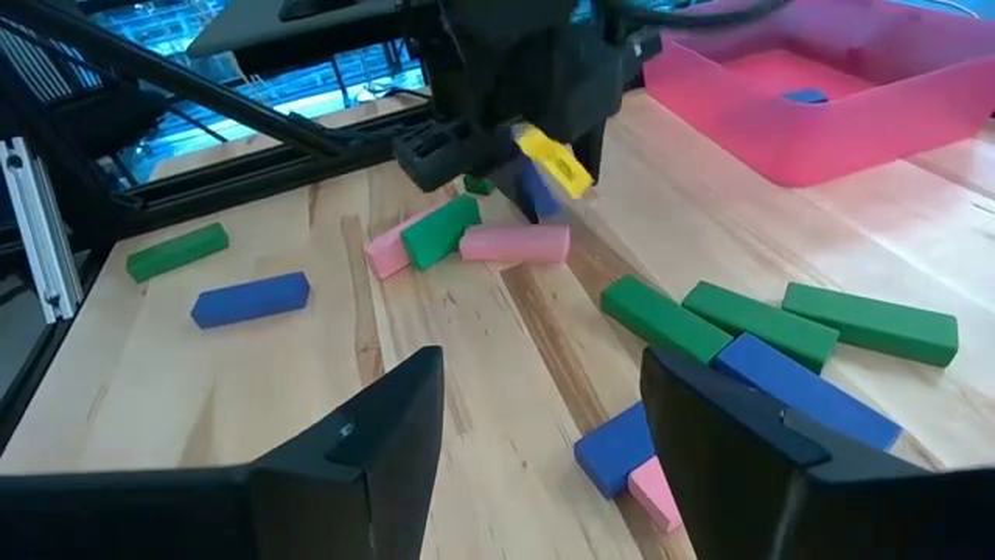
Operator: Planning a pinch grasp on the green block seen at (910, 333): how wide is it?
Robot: About 0.025m.
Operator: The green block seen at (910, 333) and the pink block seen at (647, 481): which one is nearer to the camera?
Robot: The pink block.
